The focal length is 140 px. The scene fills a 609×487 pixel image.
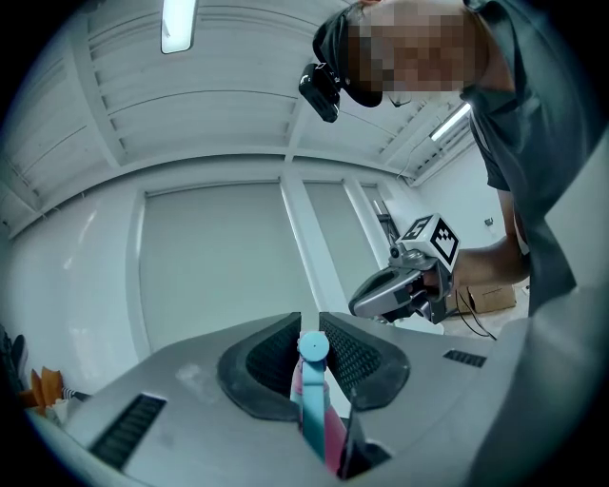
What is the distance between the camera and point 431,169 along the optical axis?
2.27m

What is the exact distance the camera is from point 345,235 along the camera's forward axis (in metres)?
1.67

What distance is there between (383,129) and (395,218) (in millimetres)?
1394

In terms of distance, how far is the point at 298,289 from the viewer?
1.27 meters

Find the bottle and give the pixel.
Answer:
(311, 399)

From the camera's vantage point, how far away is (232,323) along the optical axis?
0.98 meters

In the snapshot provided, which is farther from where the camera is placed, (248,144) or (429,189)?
(429,189)

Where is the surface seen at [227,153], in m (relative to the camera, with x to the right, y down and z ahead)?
(-0.756, -0.881, 1.169)

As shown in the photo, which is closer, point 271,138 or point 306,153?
point 271,138

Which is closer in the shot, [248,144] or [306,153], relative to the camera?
[248,144]

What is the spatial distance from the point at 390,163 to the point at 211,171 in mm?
2709

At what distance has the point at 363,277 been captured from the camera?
1551mm

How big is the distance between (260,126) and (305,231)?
1.17 m

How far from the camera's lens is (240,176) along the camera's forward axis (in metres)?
1.38

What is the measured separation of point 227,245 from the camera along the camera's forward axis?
1173mm

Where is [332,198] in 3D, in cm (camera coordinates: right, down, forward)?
(35.4, -59.5, 181.3)

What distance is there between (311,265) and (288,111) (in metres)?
1.52

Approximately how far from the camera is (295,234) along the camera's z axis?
1.43 meters
